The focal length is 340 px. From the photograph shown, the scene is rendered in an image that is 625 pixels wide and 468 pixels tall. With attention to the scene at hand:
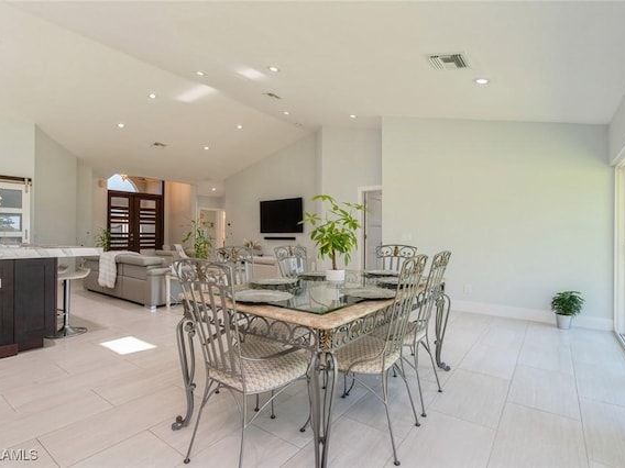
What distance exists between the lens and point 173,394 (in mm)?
2431

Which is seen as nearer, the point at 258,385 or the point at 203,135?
the point at 258,385

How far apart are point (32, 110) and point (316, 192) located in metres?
5.43

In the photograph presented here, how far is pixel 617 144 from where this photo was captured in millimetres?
3497

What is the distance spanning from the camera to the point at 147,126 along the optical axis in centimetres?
685

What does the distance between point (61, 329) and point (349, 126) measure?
5552mm

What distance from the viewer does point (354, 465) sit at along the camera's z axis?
1703mm

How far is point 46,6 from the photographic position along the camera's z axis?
3637 millimetres

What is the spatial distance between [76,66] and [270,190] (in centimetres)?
485

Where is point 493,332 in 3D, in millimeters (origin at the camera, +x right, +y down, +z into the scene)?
(2074, 1127, 3929)

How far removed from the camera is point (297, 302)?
1.97 meters

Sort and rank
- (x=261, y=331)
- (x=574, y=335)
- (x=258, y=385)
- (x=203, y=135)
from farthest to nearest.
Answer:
(x=203, y=135)
(x=574, y=335)
(x=261, y=331)
(x=258, y=385)

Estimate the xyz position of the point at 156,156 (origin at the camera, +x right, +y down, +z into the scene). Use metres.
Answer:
(-3.72, -1.85, 8.21)

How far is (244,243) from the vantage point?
31.7ft

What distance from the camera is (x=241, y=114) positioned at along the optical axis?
6.94m

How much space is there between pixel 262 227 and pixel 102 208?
446cm

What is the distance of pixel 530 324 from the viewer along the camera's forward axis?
426 cm

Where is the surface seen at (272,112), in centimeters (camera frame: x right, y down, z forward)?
(-76, -231, 653)

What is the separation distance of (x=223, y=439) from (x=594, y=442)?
206 centimetres

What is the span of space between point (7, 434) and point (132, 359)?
1.14 metres

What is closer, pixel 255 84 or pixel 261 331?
pixel 261 331

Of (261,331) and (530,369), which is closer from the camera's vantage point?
(261,331)

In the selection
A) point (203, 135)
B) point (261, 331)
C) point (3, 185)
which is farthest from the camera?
point (203, 135)
